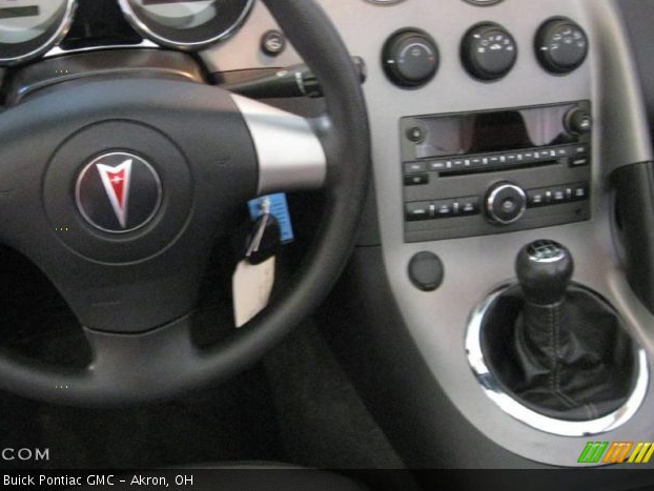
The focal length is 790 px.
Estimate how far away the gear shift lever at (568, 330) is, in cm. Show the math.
Edge pixels: (517, 254), (629, 397)
Actual size ≈ 22.6 cm
Size in the image = √((629 − 517)² + (397 − 254)²) = 182 px
Distance from the camera = focal length × actual size ÷ size in the image = 790 × 22.6 ÷ 182 = 98.1 cm
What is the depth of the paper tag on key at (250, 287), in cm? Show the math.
Edge pixels: (241, 260), (241, 327)
Actual size ≈ 7.0 cm
Size in the image = 327 − 260 = 67 px
Distance from the camera = focal length × actual size ÷ size in the image = 790 × 7.0 ÷ 67 = 82.5 cm
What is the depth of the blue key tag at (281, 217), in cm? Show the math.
Edge pixels: (272, 193), (283, 244)
Actual size ≈ 6.1 cm
Size in the image = √((283 − 272)² + (244 − 193)²) = 52 px
Distance from the camera = focal length × actual size ÷ size in the image = 790 × 6.1 ÷ 52 = 92.7 cm
